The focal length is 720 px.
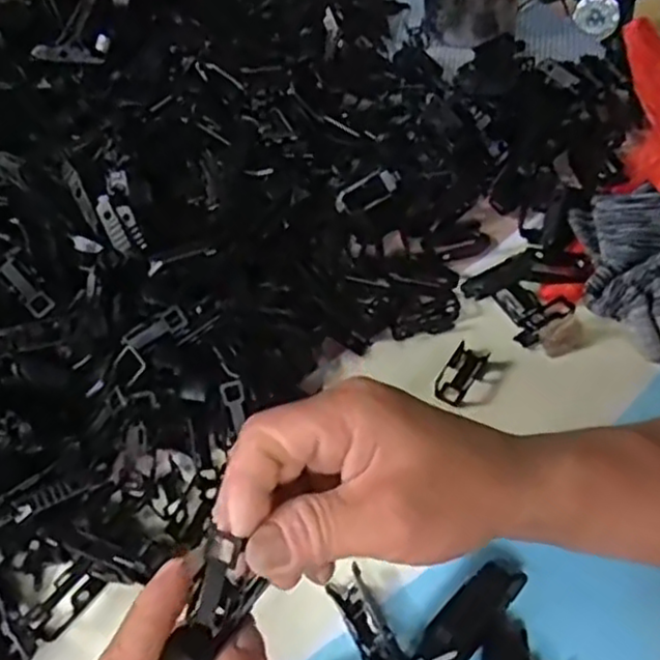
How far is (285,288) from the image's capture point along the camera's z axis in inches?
18.55

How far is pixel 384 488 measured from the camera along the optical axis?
271mm

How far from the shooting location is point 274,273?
0.479m

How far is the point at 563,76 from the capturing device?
56.8 cm

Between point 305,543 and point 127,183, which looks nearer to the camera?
point 305,543

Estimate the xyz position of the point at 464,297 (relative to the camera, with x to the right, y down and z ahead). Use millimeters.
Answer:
(89, -21, 474)

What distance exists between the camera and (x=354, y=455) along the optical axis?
0.919 feet

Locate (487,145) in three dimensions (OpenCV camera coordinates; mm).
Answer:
(122, -143, 553)

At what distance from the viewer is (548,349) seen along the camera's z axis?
445mm

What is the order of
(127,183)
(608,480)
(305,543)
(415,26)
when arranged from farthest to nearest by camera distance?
1. (415,26)
2. (127,183)
3. (608,480)
4. (305,543)

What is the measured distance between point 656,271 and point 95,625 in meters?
0.370

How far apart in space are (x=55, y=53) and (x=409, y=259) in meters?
0.451

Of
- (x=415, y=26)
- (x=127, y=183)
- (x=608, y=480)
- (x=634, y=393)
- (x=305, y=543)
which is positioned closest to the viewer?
(x=305, y=543)

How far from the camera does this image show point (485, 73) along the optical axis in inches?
24.25

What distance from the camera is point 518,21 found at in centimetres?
70.4

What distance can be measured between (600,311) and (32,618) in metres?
0.361

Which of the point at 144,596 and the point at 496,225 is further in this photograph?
the point at 496,225

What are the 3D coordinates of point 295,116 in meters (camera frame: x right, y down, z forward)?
(-0.027, -0.172, 0.581)

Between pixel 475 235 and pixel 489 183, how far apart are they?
0.047 m

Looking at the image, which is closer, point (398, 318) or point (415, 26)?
point (398, 318)

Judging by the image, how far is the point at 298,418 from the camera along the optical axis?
0.917 ft

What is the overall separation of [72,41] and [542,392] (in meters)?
0.573

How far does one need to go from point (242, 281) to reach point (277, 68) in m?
0.226
